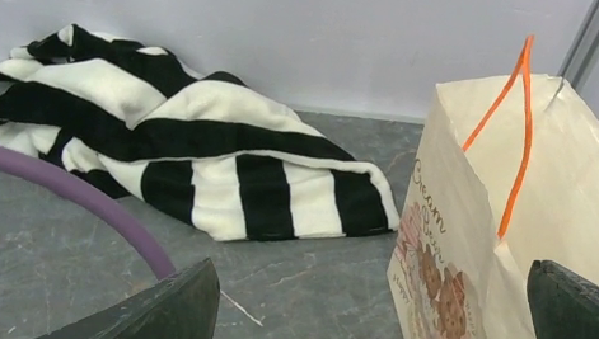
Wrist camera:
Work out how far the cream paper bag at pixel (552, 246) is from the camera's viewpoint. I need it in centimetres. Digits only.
41.3
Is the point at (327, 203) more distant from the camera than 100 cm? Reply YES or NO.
NO
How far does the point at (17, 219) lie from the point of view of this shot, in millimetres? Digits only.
642
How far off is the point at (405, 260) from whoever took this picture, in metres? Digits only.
0.543
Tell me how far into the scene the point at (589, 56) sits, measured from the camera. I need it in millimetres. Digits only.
681
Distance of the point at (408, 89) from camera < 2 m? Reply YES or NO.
YES
